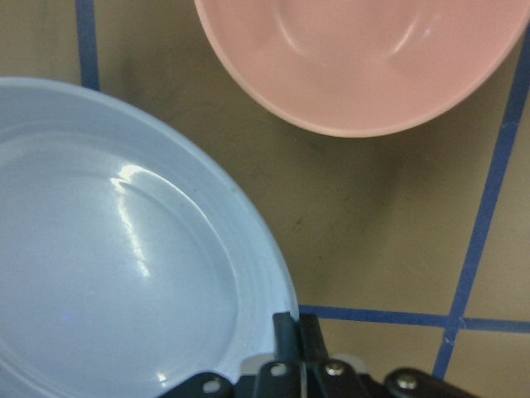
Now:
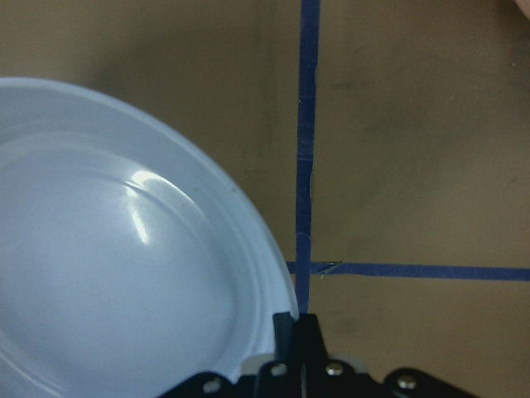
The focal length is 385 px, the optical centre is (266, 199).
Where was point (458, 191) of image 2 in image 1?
hidden
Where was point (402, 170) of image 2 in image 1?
hidden
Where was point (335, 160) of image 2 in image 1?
hidden
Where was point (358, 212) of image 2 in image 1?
hidden
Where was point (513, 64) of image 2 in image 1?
hidden
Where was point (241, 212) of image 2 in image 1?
moved
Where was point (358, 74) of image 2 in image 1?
hidden
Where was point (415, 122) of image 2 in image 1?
hidden
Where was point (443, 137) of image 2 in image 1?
hidden
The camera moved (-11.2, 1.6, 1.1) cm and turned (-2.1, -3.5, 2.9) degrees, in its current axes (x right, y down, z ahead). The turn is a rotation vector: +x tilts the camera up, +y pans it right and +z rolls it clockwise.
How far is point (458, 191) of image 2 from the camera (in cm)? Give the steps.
Match in image 1: hidden, so can't triangulate
Depth by eye ≈ 23.3 cm
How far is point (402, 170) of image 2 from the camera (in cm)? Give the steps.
Match in image 1: hidden, so can't triangulate
Depth by eye ≈ 23.0 cm
